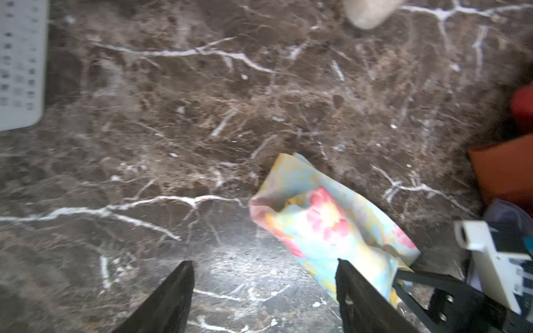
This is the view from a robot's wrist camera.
Where's the cloth at 328,224 relative to the claw, left or right? Answer in JSON. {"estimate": "right"}
how far forward must the claw go to be level with the cloth at 328,224
(Unit: mm) Answer in JSON. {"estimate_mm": 62}
